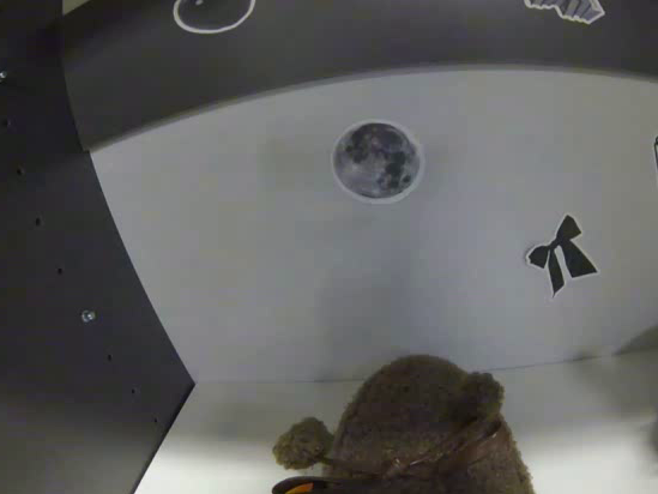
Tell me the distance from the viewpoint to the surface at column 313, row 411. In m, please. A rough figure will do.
0.21 meters
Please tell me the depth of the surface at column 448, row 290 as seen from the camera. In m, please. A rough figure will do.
0.19 meters
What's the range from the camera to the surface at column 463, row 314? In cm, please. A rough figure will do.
20 centimeters
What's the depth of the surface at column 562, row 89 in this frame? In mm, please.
140 millimeters
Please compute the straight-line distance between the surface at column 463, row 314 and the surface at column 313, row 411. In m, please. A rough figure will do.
0.11 meters
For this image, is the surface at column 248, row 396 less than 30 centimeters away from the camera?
Yes
